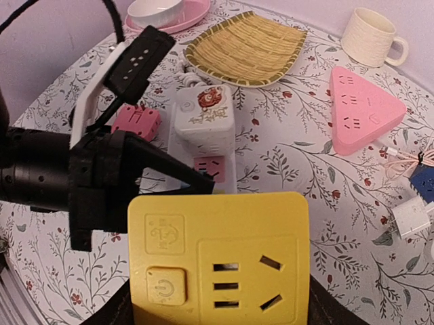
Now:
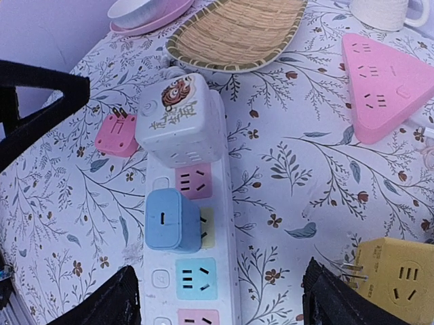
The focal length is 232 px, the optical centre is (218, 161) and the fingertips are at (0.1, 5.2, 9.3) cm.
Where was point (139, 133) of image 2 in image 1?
[178, 124]
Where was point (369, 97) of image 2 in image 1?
[347, 119]
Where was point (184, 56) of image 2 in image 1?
[201, 65]
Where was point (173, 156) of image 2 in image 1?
[200, 147]
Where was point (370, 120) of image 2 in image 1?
[346, 137]
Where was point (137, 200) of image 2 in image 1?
[151, 182]
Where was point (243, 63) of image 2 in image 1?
[250, 79]
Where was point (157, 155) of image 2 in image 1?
[188, 144]
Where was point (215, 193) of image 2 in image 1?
[228, 179]
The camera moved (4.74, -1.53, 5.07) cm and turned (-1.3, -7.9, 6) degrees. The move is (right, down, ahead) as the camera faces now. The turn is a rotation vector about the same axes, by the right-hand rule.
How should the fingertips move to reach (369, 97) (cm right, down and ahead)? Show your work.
Same point in image 1: (347, 119)
Lens distortion: too large to triangulate
Depth by eye ≈ 19.1 cm
Right of the camera ≈ 15.1 cm
Down from the camera ≈ -6.4 cm
From the fingertips = (right, down, depth) - fingertips = (15.1, -6.4, 19.1) - (0.1, 5.2, 9.3) = (15.0, -11.6, 9.8) cm
Between the fingers? no
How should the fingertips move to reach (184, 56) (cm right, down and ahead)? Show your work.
Same point in image 1: (201, 65)
Lens distortion: noticeable, but triangulation still works here
Corrected for the turn = (201, 65) rotated by (1.3, 7.9, -6) degrees = (223, 60)
Parallax in x = 223 - 184 = 39 px
Pixels from centre = 223 - 218 = 5 px
Depth = (focal length · move right - pixels from centre · move ahead) / parallax = (232 · 4.74 - 5 · 5.07) / 39 = (1099.68 - 25.35) / 39 = 1074.33 / 39 = 27.5 cm
Right of the camera ≈ -4.3 cm
Down from the camera ≈ -13.4 cm
From the fingertips = (right, down, depth) - fingertips = (-4.3, -13.4, 27.5) - (0.1, 5.2, 9.3) = (-4.4, -18.6, 18.2) cm
Between the fingers? no
